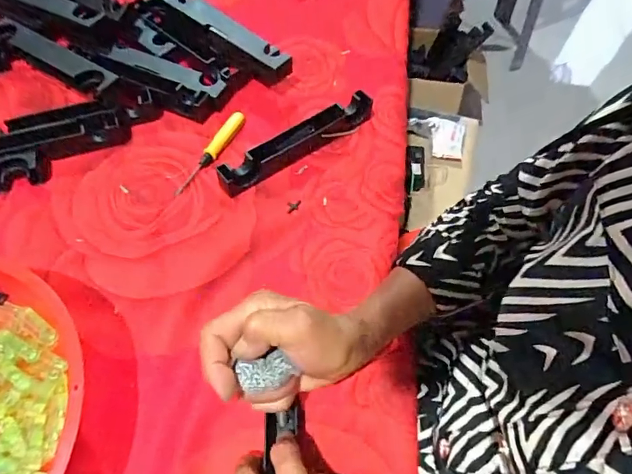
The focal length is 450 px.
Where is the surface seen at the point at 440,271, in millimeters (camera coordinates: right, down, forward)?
(96, 27, 345)

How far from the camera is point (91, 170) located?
475mm

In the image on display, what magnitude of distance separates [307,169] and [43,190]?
27.8 centimetres

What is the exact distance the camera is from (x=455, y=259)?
1.145ft

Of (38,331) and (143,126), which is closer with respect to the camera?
(38,331)

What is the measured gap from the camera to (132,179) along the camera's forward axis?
474 millimetres

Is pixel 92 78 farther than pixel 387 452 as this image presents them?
Yes

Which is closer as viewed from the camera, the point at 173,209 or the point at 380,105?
the point at 173,209

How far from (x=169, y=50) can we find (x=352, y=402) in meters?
0.46

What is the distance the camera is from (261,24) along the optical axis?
1.964 ft

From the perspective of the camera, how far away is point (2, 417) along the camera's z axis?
0.33m

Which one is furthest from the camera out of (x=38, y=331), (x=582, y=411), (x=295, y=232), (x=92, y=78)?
(x=92, y=78)

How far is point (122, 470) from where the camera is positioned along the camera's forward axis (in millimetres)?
328

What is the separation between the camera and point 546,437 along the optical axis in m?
0.22

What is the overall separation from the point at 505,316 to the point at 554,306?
0.04 meters

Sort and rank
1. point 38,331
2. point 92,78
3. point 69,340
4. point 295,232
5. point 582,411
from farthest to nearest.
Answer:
point 92,78 → point 295,232 → point 38,331 → point 69,340 → point 582,411

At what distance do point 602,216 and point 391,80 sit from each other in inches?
15.34

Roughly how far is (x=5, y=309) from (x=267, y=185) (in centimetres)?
25.8

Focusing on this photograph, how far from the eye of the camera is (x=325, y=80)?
57.4 cm

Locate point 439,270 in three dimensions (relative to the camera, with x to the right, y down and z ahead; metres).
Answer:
(0.095, 0.026, 0.345)

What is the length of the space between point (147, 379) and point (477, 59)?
102.5cm

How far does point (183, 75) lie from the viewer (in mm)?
533

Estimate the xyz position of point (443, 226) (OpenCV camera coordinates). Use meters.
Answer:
(0.105, -0.009, 0.370)
